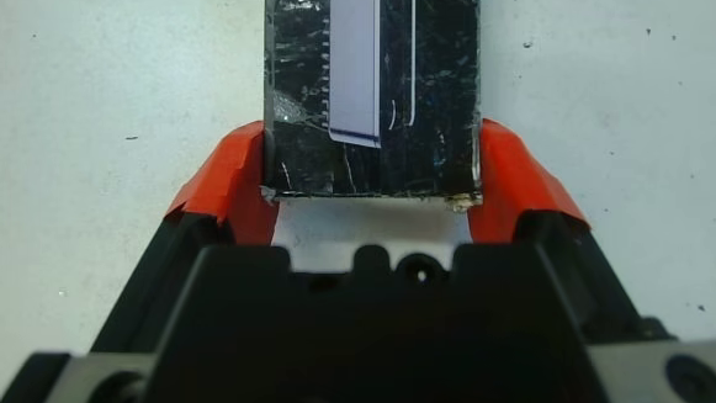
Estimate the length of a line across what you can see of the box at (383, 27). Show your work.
Actual size ≈ 6.0 cm
Edge pixels: (266, 27), (478, 27)
Apparent size = 478 - 266 = 212 px
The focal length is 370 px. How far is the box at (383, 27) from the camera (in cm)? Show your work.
Distance from the camera = focal length × actual size / apparent size = 370 × 6.0 / 212 = 10.5 cm
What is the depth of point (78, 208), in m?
0.127
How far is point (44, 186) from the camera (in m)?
0.129
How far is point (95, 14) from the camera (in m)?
0.140
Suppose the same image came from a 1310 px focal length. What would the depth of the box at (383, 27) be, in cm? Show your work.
Distance from the camera = focal length × actual size / apparent size = 1310 × 6.0 / 212 = 37.1 cm
